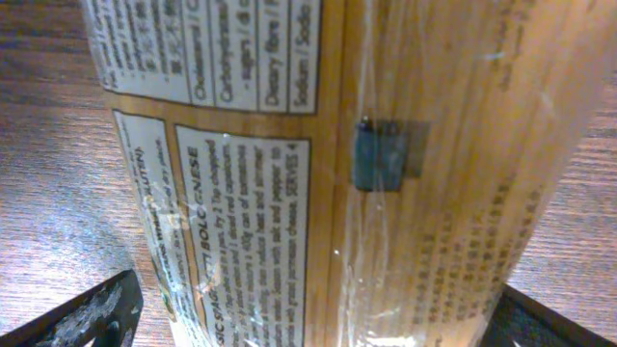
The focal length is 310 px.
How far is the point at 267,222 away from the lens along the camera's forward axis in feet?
0.14

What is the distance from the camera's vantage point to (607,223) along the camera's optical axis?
0.279 feet

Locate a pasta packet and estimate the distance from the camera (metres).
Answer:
(435, 145), 0.039 metres

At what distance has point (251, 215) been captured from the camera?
0.04 meters

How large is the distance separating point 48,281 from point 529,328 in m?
0.14

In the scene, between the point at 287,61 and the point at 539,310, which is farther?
the point at 539,310

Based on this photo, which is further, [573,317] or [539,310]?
[573,317]

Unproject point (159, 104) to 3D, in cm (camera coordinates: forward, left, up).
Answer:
(4.0, 1.9, 0.9)

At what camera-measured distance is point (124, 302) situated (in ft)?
0.26

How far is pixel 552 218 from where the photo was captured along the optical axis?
8.5 centimetres

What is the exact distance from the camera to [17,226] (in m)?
0.09

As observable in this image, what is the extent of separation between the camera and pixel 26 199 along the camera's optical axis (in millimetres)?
88

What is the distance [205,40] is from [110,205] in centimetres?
7.4

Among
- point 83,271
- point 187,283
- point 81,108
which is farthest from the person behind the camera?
point 83,271

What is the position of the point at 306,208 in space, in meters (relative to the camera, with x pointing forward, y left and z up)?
(0.041, 0.000, -0.005)

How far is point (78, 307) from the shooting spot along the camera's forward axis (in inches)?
2.68

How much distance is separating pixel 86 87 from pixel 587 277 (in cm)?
14.8

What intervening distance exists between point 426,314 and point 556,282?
74 millimetres
